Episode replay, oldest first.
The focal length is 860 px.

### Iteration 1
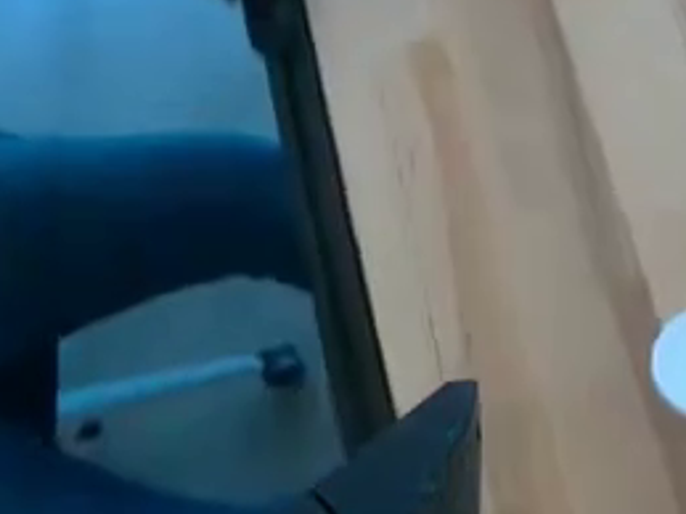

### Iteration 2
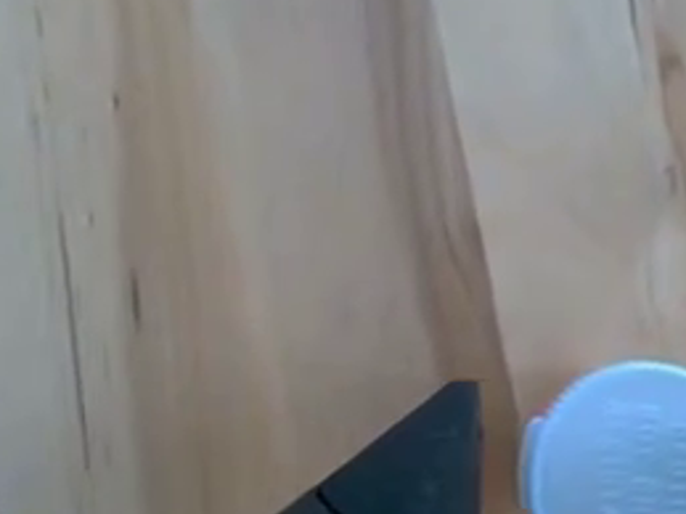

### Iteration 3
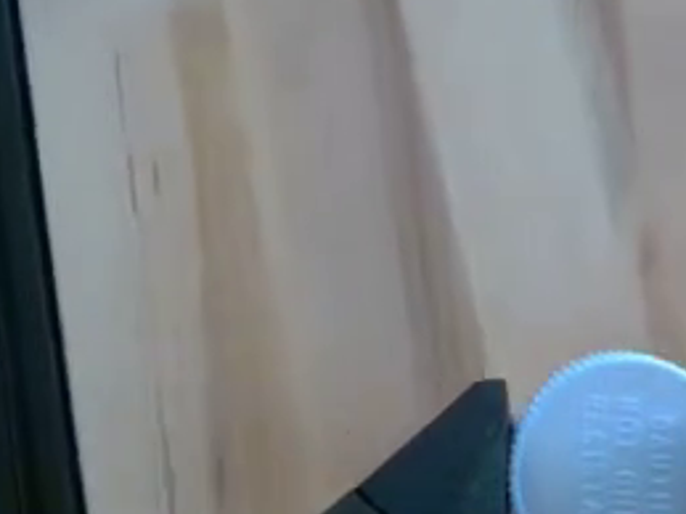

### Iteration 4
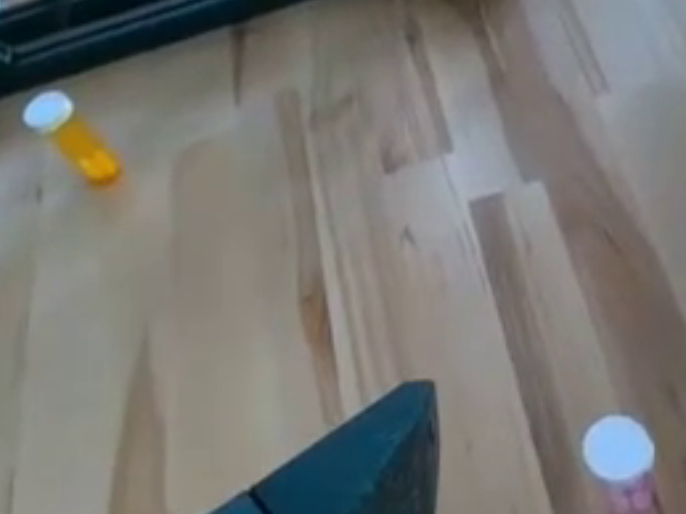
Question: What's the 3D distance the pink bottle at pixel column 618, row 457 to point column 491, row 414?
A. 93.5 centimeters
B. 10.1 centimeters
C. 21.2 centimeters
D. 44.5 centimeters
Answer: B.

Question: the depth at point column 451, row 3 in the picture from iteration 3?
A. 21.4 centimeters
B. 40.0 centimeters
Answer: A.

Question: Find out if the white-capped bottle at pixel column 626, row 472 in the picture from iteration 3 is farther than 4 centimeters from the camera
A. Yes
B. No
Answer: A.

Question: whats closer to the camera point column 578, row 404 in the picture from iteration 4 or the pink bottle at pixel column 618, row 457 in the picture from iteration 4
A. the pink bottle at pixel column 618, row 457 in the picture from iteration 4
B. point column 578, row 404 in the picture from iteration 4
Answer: A.

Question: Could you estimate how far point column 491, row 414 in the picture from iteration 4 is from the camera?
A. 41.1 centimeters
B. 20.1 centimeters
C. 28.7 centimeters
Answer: A.

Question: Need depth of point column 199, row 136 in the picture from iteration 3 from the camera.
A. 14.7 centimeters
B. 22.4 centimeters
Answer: B.

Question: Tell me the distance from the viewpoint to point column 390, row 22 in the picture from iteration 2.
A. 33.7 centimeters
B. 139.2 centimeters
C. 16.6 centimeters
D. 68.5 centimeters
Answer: C.

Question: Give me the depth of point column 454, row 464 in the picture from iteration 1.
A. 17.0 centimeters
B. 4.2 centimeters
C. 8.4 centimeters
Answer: C.

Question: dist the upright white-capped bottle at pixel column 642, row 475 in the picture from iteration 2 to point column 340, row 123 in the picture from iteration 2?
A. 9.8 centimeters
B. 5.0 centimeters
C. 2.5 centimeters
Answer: A.

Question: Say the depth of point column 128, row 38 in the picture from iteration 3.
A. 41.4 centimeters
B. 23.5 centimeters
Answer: B.

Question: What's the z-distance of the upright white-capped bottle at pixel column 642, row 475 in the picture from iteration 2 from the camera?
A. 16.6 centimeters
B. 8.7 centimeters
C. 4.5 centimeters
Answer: B.

